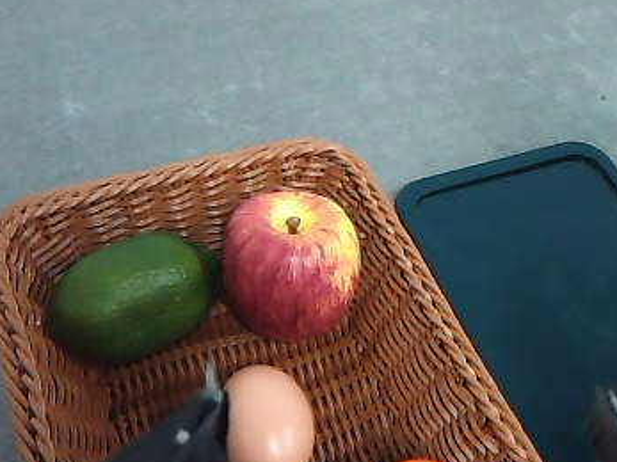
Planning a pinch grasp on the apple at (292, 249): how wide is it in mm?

67

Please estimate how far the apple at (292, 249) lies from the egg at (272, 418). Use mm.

79

